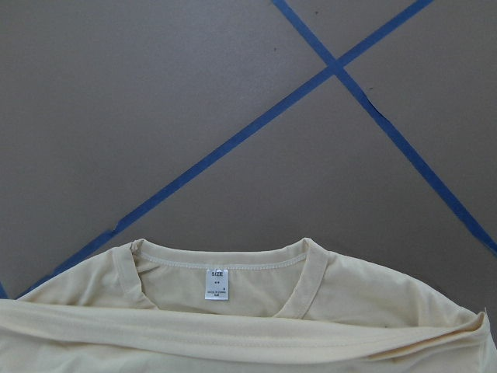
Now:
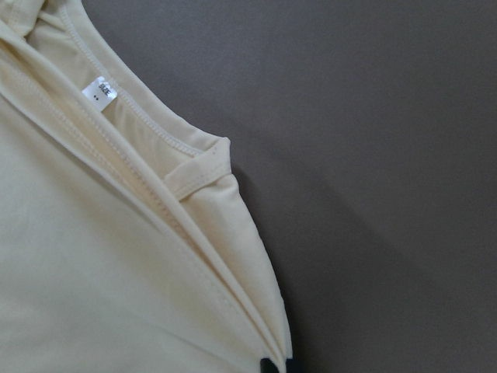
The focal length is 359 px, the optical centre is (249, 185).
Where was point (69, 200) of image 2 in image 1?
out of view
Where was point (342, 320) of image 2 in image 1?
out of view
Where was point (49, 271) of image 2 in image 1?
out of view
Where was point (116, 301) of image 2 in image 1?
out of view
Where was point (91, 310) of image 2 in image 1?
out of view
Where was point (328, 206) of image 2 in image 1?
out of view
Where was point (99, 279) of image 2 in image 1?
out of view
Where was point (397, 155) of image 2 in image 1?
out of view
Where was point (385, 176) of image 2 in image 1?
out of view
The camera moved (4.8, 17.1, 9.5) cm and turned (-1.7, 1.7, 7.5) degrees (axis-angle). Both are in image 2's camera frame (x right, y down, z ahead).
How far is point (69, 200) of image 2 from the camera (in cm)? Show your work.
Same point in image 1: out of view, so can't triangulate
Depth by eye ≈ 21.5 cm
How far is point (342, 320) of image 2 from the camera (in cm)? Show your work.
Same point in image 1: out of view, so can't triangulate
Depth by eye ≈ 19.3 cm
